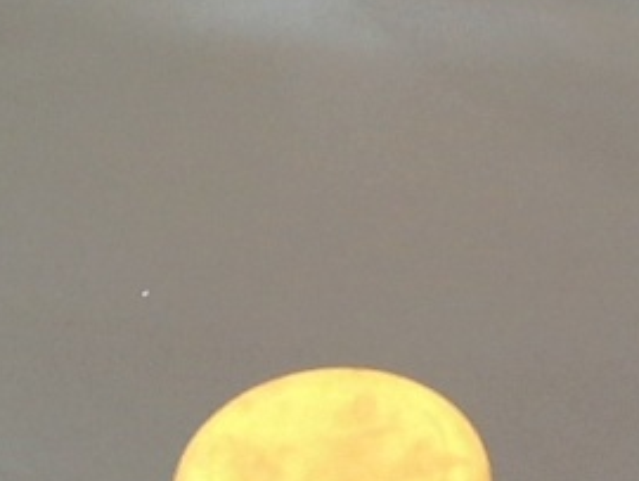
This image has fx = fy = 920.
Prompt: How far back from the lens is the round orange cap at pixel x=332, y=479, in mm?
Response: 104

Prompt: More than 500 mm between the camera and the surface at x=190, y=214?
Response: no

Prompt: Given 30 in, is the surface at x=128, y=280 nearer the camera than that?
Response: yes

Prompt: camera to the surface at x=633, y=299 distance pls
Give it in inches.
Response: 12.5

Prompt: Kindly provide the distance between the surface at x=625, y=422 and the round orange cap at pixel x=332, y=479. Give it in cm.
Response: 19.6

